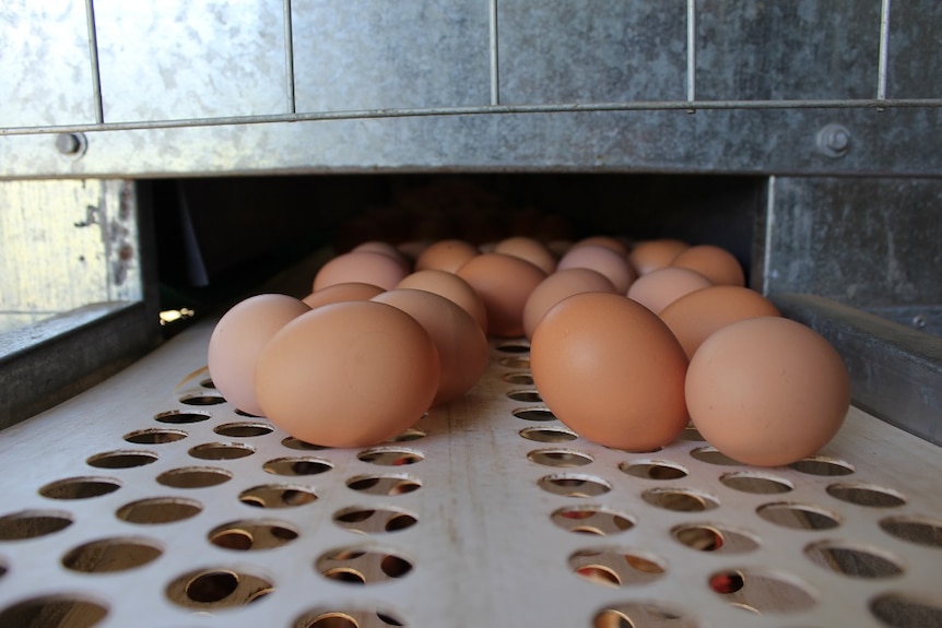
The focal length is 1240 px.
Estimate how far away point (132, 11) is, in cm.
50.6
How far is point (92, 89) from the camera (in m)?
0.513
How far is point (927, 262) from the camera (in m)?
0.534
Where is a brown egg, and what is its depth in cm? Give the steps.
Location: (346, 374)
Endpoints: (255, 387), (436, 360)
Apparent span = √((436 - 255)² + (387 - 360)²) = 183 px
Real span ≈ 5.5 cm
Depth = focal length · real span / apparent span = 1240 · 5.5 / 183 = 37.3 cm
